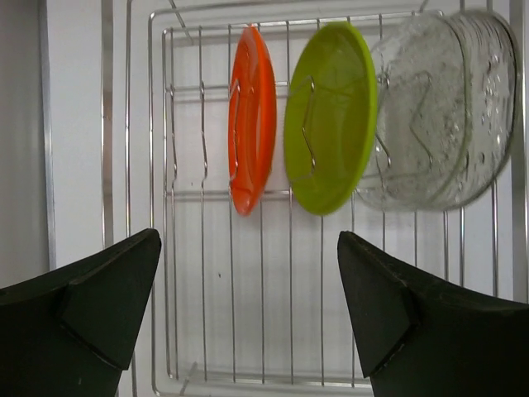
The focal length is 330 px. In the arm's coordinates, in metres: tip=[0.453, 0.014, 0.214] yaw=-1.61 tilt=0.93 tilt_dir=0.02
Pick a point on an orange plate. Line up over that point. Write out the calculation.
Orange plate: at (252, 121)
Spot straight below the gripper: (271, 224)
Gap right in the picture ≈ -0.005 m
Gap up in the picture ≈ 0.073 m
Picture right, in the arm's axes = (cos(yaw), sin(yaw)) = (cos(-1.61), sin(-1.61)) = (-0.039, -0.999)
Picture up, in the arm's axes = (-sin(yaw), cos(yaw)) = (0.999, -0.039)
Move = gap right × picture right + gap up × picture up = -0.005 × (-0.039, -0.999) + 0.073 × (0.999, -0.039) = (0.073, 0.002) m
New position = tip + move = (0.453, 0.014) + (0.073, 0.002) = (0.526, 0.016) m
Length of the move = √(0.073² + 0.002²) = 0.073 m
Lined up before moving (within 0.02 m)? 0.073 ≥ 0.02, so no
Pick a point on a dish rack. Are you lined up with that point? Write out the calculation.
Dish rack: at (246, 318)
Spot straight below the gripper: (271, 224)
Gap right in the picture ≈ -0.027 m
Gap up in the picture ≈ -0.101 m
Picture right, in the arm's axes = (cos(yaw), sin(yaw)) = (cos(-1.61), sin(-1.61)) = (-0.039, -0.999)
Picture up, in the arm's axes = (-sin(yaw), cos(yaw)) = (0.999, -0.039)
Move = gap right × picture right + gap up × picture up = -0.027 × (-0.039, -0.999) + (-0.101) × (0.999, -0.039) = (-0.100, 0.031) m
New position = tip + move = (0.453, 0.014) + (-0.100, 0.031) = (0.353, 0.045) m
Length of the move = √((-0.100)² + 0.031²) = 0.105 m
Lined up (within 0.02 m)? 0.105 ≥ 0.02, so no
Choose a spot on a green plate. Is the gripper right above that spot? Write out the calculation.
Green plate: at (331, 102)
Spot straight below the gripper: (271, 224)
Gap right in the picture ≈ 0.052 m
Gap up in the picture ≈ 0.095 m
Picture right, in the arm's axes = (cos(yaw), sin(yaw)) = (cos(-1.61), sin(-1.61)) = (-0.039, -0.999)
Picture up, in the arm's axes = (-sin(yaw), cos(yaw)) = (0.999, -0.039)
Move = gap right × picture right + gap up × picture up = 0.052 × (-0.039, -0.999) + 0.095 × (0.999, -0.039) = (0.093, -0.056) m
New position = tip + move = (0.453, 0.014) + (0.093, -0.056) = (0.546, -0.042) m
Length of the move = √(0.093² + (-0.056)²) = 0.109 m
Lined up (within 0.02 m)? 0.109 ≥ 0.02, so no
